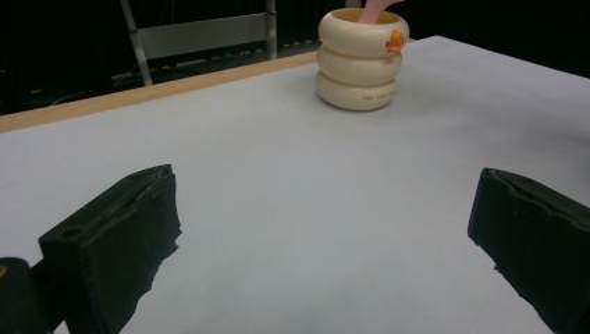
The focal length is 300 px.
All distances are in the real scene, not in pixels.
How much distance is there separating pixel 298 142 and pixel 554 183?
24.1 centimetres

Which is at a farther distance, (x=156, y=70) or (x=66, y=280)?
(x=156, y=70)

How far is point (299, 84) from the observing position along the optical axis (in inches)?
16.98

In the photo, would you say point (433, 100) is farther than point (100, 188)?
Yes

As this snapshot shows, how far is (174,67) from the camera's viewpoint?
2.055m

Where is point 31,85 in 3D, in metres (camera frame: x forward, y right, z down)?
(1.647, -1.449, -0.451)

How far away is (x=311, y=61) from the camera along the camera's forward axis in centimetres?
55.9

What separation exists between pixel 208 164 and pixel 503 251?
0.815ft

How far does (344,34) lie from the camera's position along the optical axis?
31.9 cm

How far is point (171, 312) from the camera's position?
176mm

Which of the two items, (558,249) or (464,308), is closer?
(558,249)

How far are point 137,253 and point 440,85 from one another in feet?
1.527

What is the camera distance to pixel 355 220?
0.769ft

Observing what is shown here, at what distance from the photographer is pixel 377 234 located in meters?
0.224

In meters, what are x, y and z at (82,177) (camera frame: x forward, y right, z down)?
(0.265, -0.188, 0.009)

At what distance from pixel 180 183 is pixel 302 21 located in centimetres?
245.3

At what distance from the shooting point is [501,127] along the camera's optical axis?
0.350 meters

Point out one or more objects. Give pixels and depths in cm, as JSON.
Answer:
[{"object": "holder", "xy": [361, 59], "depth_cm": 32.9}]
